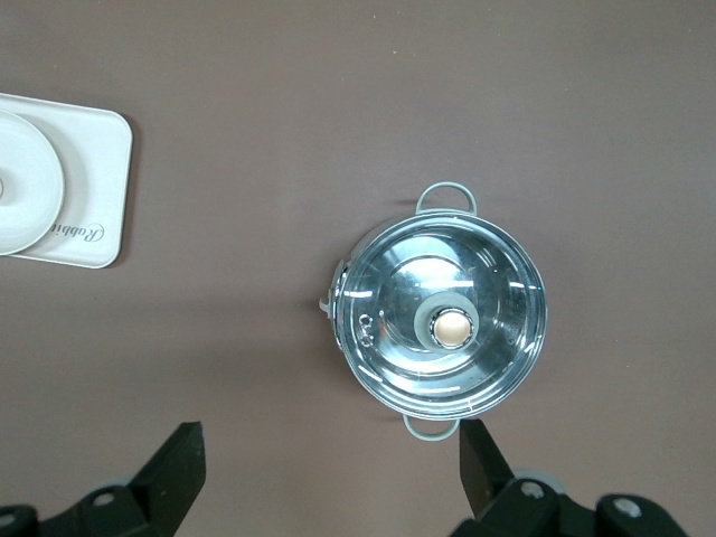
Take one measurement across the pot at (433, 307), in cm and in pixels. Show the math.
Actual span ≈ 23.9 cm
Edges: (357, 376), (523, 249)
Span in pixels = √((523 - 357)² + (376 - 249)²) = 209 px
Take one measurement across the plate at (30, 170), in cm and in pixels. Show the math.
Actual span ≈ 16.4 cm
Edges: (32, 125), (32, 244)
Span in pixels = 244 - 125 = 119 px
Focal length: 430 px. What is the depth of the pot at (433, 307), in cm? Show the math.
Depth = focal length × actual span / span in pixels = 430 × 23.9 / 209 = 49.2 cm
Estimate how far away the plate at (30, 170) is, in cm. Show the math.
Depth = focal length × actual span / span in pixels = 430 × 16.4 / 119 = 59.3 cm
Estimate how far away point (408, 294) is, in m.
0.593
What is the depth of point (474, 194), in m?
0.613
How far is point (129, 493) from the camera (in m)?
0.107
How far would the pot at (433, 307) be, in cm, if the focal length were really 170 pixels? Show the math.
Depth = focal length × actual span / span in pixels = 170 × 23.9 / 209 = 19.4 cm
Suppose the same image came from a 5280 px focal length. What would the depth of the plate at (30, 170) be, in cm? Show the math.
Depth = focal length × actual span / span in pixels = 5280 × 16.4 / 119 = 727.7 cm
